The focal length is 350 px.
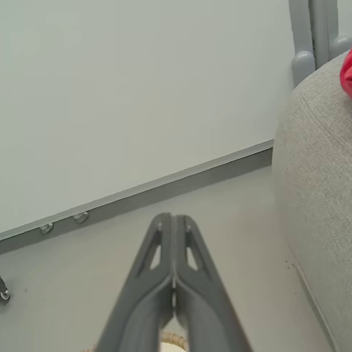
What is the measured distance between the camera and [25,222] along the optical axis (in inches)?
32.87

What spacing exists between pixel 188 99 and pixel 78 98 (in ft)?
0.683

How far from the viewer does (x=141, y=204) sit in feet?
2.921

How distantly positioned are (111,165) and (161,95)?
0.186 meters

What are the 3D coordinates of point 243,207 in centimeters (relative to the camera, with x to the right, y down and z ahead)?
(14.4, 6.8, 76.2)

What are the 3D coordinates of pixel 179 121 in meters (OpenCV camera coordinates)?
(0.005, -0.107, 0.717)

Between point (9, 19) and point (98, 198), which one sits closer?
point (9, 19)

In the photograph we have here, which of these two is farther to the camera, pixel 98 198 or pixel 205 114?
pixel 98 198

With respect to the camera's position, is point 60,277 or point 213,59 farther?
point 60,277

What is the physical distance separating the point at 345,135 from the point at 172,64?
416 millimetres

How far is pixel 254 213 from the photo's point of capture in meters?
0.735

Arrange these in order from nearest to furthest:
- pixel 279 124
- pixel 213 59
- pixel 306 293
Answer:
pixel 279 124 < pixel 306 293 < pixel 213 59

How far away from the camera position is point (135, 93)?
2.218 ft

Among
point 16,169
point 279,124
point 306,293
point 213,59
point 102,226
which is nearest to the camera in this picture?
point 279,124

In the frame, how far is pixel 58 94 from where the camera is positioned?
66.3 cm

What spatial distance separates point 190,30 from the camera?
0.623 metres

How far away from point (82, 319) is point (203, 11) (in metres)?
0.606

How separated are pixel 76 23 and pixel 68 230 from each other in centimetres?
51.7

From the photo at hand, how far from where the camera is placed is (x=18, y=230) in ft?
2.796

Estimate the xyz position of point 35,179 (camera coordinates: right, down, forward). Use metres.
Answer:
(-0.312, 0.006, 0.765)

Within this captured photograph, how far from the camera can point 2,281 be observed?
790 millimetres

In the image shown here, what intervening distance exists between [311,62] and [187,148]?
276 mm

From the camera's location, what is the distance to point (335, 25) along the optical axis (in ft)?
2.096
